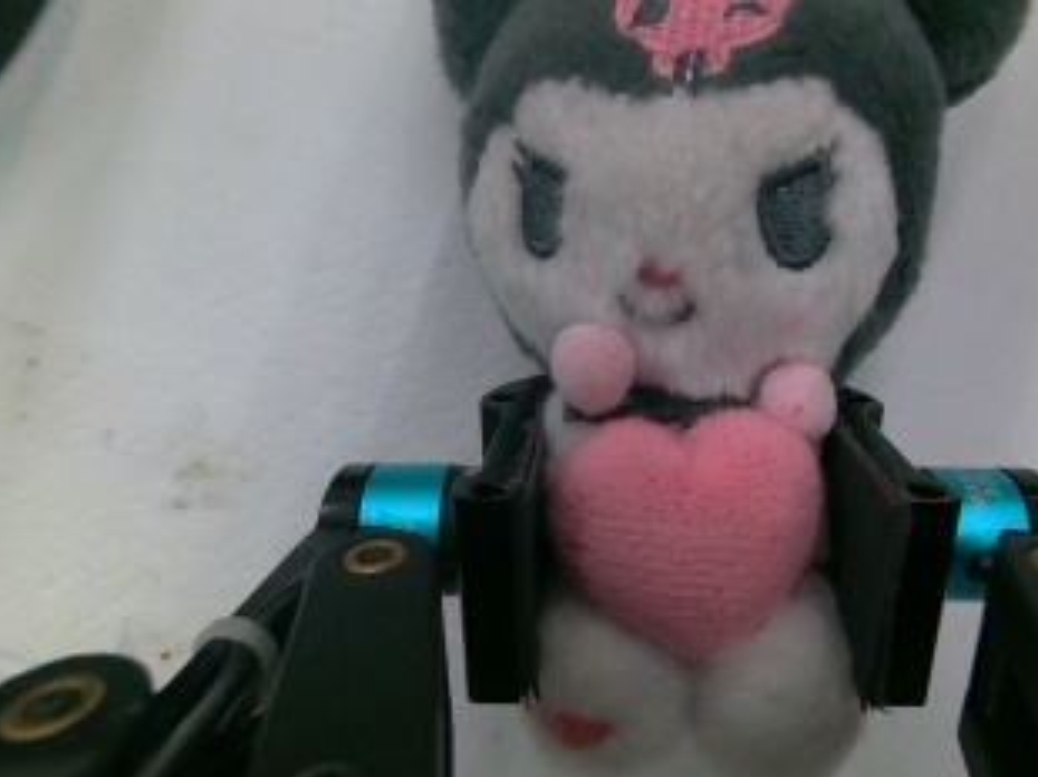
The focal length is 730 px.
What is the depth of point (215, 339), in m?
0.138
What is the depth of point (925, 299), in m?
0.130
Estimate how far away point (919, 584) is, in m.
0.072
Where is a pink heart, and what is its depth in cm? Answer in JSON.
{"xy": [688, 520], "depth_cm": 6.7}
